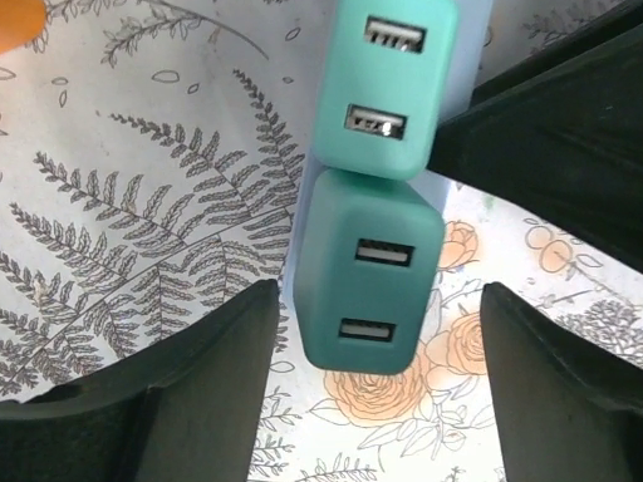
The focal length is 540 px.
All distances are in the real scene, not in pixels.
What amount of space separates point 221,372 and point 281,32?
0.386 ft

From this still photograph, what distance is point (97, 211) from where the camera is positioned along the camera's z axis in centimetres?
19.3

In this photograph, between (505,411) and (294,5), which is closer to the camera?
(505,411)

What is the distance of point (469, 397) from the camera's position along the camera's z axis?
0.673 ft

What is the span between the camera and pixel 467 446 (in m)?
0.210

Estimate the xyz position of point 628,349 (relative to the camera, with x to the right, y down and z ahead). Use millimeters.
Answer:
(120, 43, 198)

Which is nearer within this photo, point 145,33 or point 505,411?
point 505,411

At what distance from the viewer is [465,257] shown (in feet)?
0.630

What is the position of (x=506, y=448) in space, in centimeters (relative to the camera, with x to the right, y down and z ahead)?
(4.1, 4.6, 11.6)

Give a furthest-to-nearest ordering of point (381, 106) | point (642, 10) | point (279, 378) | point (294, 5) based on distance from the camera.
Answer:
point (279, 378) > point (294, 5) > point (642, 10) > point (381, 106)

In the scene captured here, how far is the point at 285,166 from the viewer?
0.612ft

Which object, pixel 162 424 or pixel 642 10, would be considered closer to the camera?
pixel 162 424

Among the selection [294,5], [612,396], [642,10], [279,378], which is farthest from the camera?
[279,378]

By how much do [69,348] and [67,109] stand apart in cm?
8.4

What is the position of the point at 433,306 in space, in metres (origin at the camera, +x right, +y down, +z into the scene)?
(0.042, 0.024, 0.197)

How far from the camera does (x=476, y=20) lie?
146 mm

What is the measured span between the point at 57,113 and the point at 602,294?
201 millimetres

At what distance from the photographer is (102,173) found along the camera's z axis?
19.0 cm

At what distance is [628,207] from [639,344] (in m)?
0.098

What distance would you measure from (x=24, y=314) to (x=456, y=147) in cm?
16.0

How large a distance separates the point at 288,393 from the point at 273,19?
0.133 m

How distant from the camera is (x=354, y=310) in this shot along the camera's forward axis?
12.0cm

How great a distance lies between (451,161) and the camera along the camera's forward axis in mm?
146
